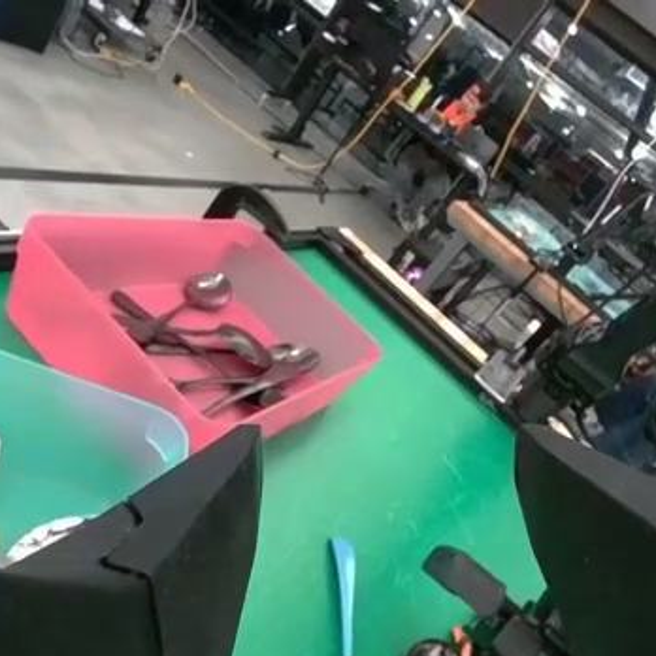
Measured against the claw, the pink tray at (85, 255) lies left.
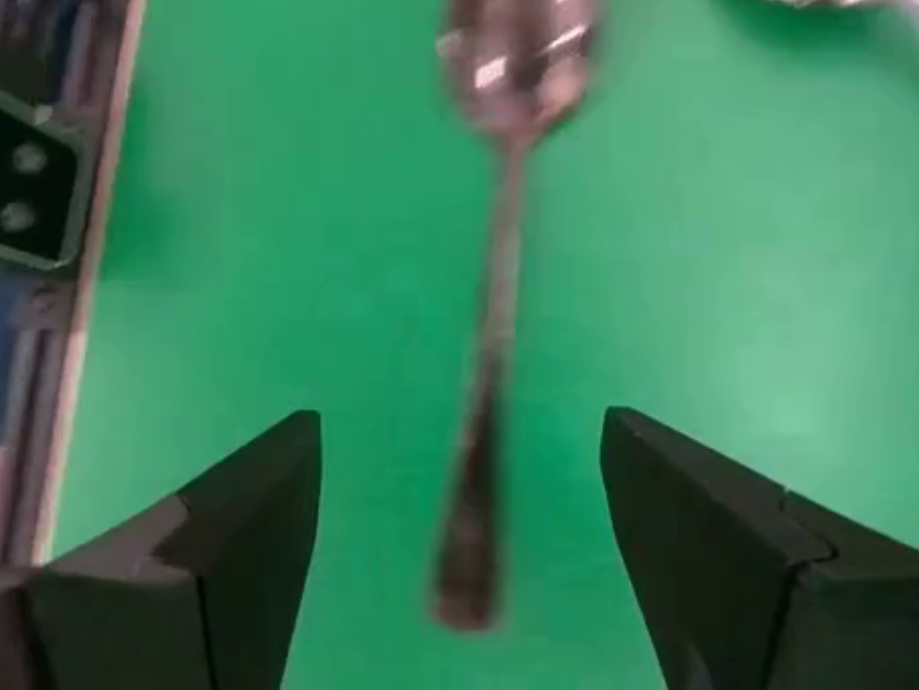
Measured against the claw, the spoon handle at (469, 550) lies right.
